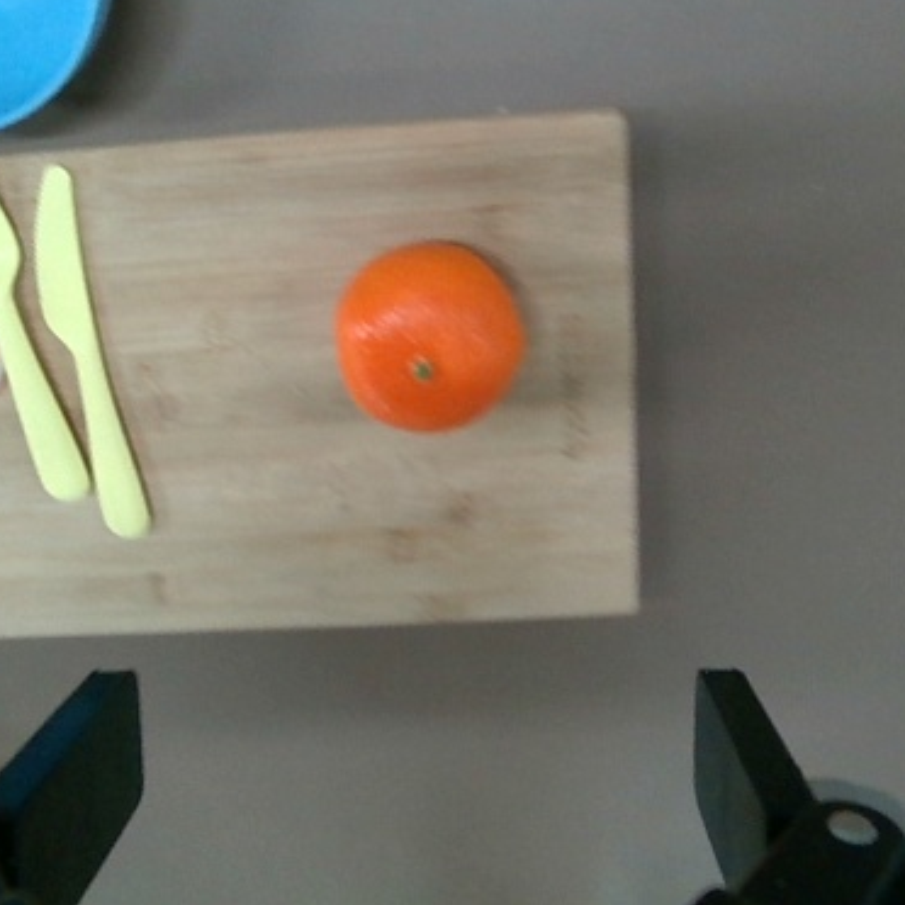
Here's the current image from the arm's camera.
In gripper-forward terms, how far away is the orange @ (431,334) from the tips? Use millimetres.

194

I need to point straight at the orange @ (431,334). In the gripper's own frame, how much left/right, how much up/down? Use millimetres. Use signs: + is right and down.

(-8, -45)

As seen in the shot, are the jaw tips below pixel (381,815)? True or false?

false

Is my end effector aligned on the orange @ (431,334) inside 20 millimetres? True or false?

false

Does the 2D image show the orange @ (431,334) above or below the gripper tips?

above

